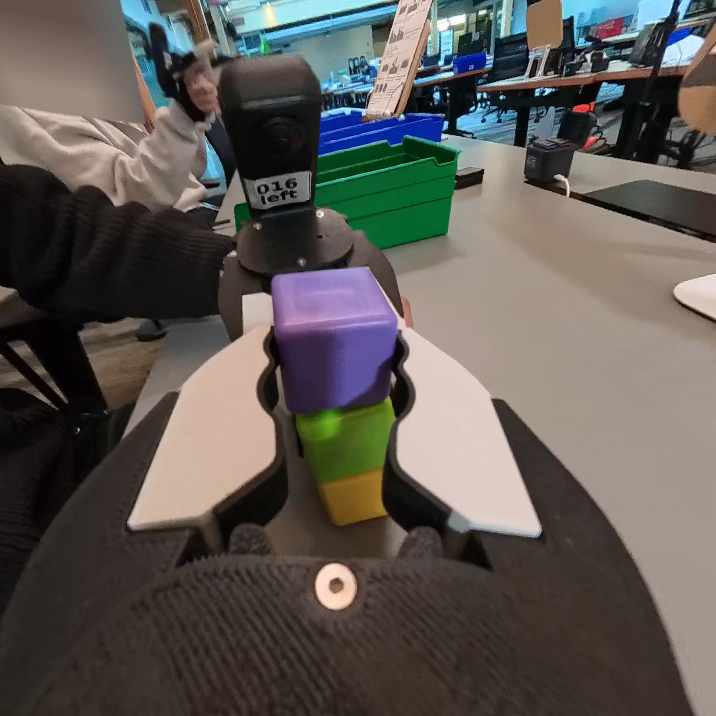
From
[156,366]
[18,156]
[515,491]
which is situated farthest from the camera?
[18,156]

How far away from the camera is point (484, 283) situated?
37.1 cm

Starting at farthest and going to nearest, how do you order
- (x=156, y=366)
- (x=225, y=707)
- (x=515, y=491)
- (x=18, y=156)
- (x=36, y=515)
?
(x=18, y=156) → (x=156, y=366) → (x=36, y=515) → (x=515, y=491) → (x=225, y=707)

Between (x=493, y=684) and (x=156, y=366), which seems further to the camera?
(x=156, y=366)

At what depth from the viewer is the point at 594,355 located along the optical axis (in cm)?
26.7

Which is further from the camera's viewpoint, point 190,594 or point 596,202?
point 596,202

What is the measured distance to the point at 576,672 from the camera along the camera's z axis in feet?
0.150

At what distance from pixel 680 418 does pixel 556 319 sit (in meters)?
0.114

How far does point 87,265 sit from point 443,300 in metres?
0.345

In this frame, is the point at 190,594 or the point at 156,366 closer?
the point at 190,594

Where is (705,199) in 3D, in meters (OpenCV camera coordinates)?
(0.426, -0.196, 0.444)

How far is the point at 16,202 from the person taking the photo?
282mm

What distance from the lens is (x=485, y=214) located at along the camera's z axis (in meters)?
0.520

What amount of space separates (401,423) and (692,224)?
0.506 metres

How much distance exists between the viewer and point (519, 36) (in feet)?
14.333

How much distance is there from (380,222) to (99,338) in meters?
2.112

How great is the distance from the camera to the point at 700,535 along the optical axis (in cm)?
17.0

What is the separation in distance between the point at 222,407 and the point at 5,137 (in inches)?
35.68

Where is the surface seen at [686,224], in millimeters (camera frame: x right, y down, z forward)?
(366, -151, 403)

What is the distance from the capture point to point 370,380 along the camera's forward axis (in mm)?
129

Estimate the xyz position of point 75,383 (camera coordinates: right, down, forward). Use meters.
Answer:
(-0.382, 0.034, 0.442)

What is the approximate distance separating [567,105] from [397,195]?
7.781 feet

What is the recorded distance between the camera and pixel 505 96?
8.646ft
